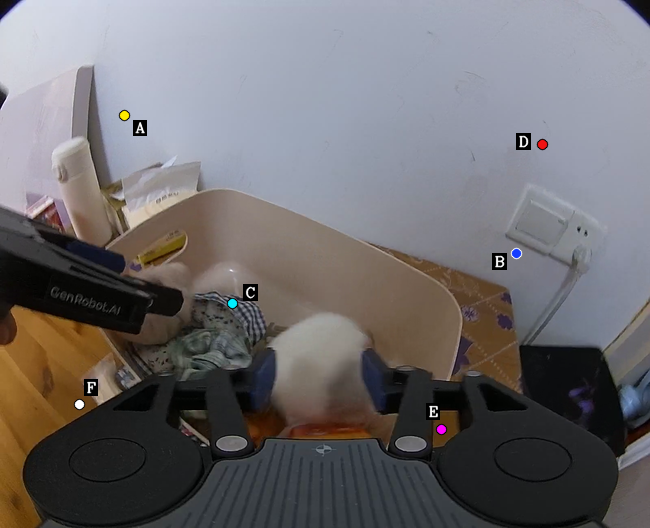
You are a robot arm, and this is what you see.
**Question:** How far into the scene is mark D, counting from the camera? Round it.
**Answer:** ~28 cm.

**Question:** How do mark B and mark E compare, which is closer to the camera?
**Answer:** Mark E.

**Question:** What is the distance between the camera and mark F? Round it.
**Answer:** ~22 cm.

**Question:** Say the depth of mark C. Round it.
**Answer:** ~27 cm.

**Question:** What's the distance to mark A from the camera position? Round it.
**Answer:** ~40 cm.

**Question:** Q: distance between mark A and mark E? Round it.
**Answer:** ~67 cm.

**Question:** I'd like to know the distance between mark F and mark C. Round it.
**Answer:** ~21 cm.

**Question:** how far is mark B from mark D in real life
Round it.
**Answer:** ~17 cm.

